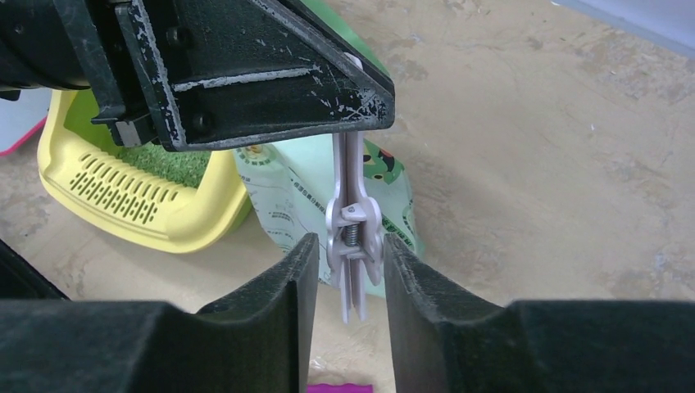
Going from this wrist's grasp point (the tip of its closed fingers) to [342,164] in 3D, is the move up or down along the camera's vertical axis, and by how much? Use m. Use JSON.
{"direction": "up", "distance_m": 0.031}

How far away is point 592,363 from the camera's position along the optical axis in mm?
31

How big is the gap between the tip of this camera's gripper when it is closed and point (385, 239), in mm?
19

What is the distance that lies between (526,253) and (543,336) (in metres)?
0.433

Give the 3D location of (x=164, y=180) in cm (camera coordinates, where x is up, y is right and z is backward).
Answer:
(2.5, -22.0, -41.0)

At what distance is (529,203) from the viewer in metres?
0.432

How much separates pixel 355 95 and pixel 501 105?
1.290ft

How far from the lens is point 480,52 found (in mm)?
481

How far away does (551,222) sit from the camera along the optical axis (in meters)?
0.424

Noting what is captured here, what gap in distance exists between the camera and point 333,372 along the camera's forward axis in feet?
1.368

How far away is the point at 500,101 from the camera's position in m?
0.463

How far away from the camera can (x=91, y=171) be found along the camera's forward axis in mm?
409

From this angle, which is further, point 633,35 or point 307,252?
point 633,35

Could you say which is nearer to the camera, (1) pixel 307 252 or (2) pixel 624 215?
(1) pixel 307 252

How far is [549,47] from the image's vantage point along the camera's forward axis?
1.546 ft

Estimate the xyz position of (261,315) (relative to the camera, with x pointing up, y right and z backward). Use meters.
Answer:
(-0.021, -0.017, -0.065)

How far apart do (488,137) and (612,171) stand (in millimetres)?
151

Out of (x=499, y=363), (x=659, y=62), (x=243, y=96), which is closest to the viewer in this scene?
(x=499, y=363)

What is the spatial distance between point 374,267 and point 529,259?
0.328 metres

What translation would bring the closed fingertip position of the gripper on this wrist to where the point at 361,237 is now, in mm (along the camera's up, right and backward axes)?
(0, 5, -7)

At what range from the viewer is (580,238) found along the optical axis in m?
0.416

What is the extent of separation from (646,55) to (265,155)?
1.633ft

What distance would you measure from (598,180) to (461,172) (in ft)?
0.533

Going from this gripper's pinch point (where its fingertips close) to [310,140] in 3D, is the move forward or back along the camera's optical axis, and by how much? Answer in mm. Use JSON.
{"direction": "forward", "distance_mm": 131}

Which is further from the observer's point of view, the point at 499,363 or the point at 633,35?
the point at 633,35

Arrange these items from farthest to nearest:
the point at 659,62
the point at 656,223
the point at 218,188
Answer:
the point at 659,62 → the point at 656,223 → the point at 218,188

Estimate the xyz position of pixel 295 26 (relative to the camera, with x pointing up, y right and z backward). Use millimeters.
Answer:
(59, -20, -119)
